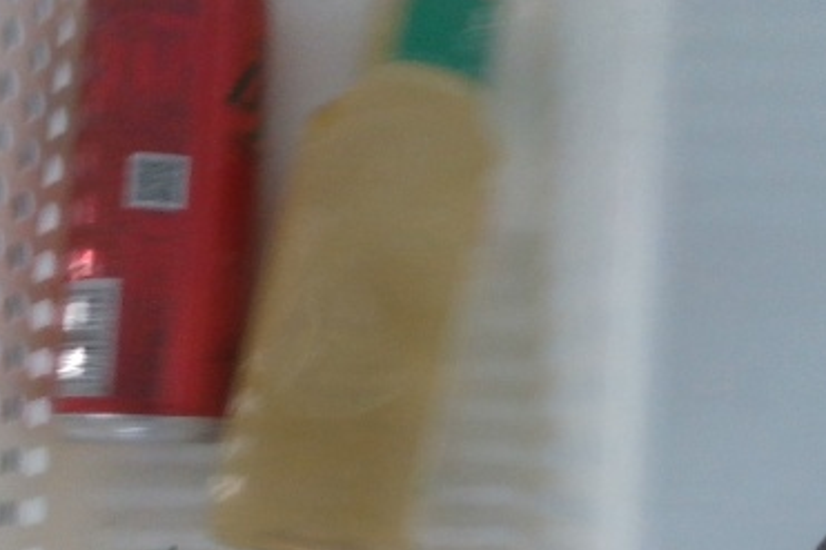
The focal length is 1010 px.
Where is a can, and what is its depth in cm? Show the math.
Position in the image: (154, 303)
Opposite edges: (71, 194), (254, 206)
Size in pixels = √((254 − 71)² + (206 − 194)²) = 183 px
Actual size ≈ 5.0 cm
Depth = focal length × actual size / size in pixels = 1010 × 5.0 / 183 = 27.6 cm
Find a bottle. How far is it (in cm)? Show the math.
Position in the image: (332, 419)
Opposite edges: (275, 234), (466, 279)
Size in pixels = √((466 − 275)² + (279 − 234)²) = 196 px
Actual size ≈ 5.4 cm
Depth = focal length × actual size / size in pixels = 1010 × 5.4 / 196 = 27.8 cm
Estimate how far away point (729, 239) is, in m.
0.355
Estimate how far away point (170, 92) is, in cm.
28.0
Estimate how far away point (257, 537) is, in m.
0.274
